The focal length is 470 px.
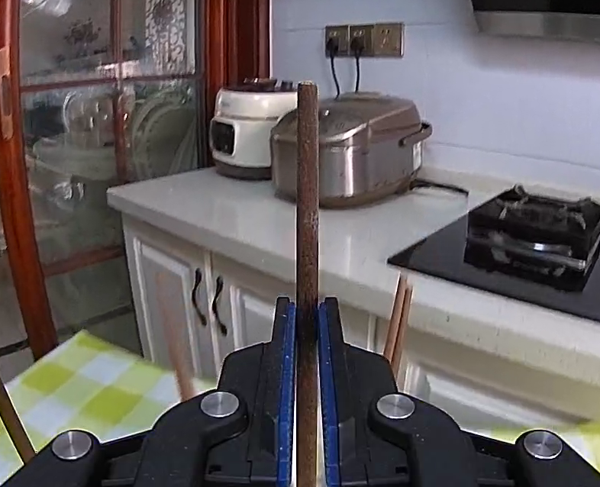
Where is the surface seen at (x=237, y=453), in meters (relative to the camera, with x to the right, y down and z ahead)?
(-0.011, 0.036, 0.073)

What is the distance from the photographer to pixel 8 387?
512mm

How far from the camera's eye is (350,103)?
3.072ft

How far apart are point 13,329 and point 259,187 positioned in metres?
1.639

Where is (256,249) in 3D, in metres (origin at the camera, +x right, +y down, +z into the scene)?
(-0.069, 0.011, 0.757)

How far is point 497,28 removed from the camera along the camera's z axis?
849 mm

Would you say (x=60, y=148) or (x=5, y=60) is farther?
(x=60, y=148)

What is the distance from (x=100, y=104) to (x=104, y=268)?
48.8 centimetres

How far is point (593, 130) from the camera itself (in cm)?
85.1

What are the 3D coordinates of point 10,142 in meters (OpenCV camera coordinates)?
(-0.714, -0.232, 0.982)

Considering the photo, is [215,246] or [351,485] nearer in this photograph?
[351,485]

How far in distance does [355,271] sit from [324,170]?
308mm

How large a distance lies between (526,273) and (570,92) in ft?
1.683

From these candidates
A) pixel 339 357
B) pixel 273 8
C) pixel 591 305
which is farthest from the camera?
pixel 273 8

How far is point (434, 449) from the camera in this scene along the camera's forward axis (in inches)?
2.81

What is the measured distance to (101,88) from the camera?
1.185 metres

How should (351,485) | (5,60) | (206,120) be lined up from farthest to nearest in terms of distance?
(206,120), (5,60), (351,485)

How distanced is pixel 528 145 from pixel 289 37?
79.0cm

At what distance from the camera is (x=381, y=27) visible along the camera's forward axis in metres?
1.130

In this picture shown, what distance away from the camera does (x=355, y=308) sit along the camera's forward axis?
67.0 centimetres

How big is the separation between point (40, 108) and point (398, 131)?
2.942 feet

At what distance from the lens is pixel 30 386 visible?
1.712ft

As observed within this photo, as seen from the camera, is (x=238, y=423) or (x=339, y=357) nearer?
(x=238, y=423)
